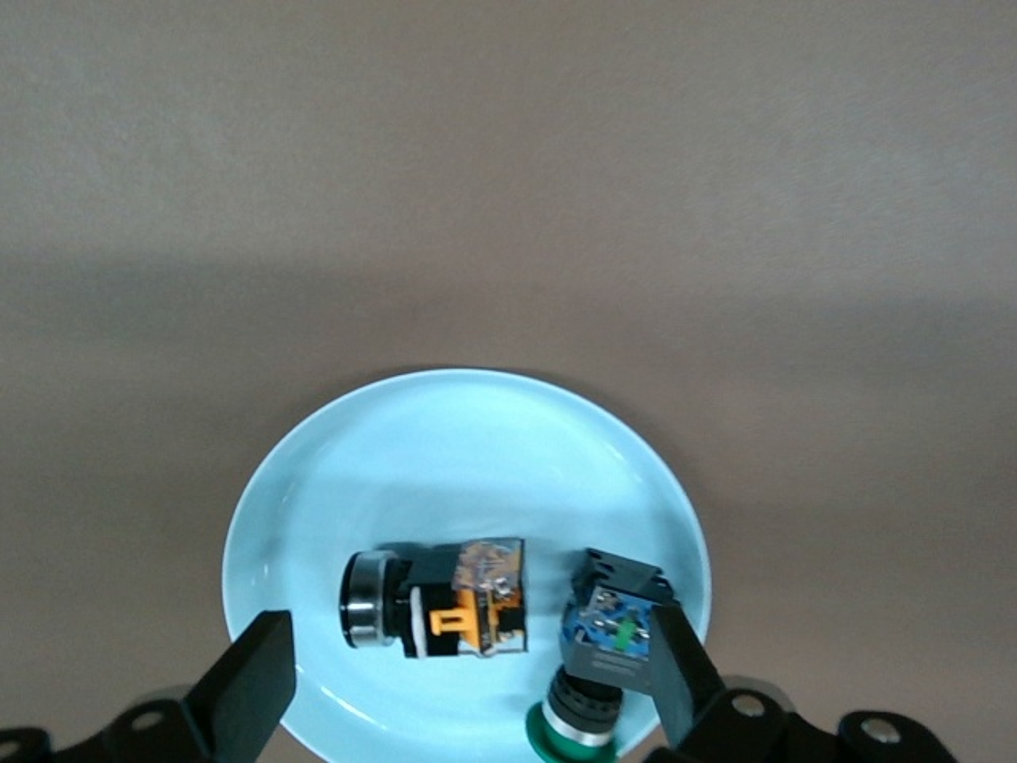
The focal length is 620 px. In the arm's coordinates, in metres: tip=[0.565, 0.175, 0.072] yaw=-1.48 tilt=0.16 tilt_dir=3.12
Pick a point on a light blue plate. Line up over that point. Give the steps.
Light blue plate: at (456, 453)
Where the gripper would land: (490, 496)
Error right in the picture ≈ -0.012 m
Error up in the picture ≈ 0.018 m
Picture right, in the arm's axes = (cos(yaw), sin(yaw)) = (cos(-1.48), sin(-1.48)) = (0.091, -0.996)
Picture up, in the arm's axes = (-sin(yaw), cos(yaw)) = (0.996, 0.091)
Move = error right · picture right + error up · picture up = -0.012 · (0.091, -0.996) + 0.018 · (0.996, 0.091) = (0.017, 0.014) m
Goal = tip + move = (0.565, 0.175) + (0.017, 0.014) = (0.582, 0.189) m
Distance to move = √(0.017² + 0.014²) = 0.022 m
Lined up before moving (within 0.02 m)? 0.022 ≥ 0.02, so no
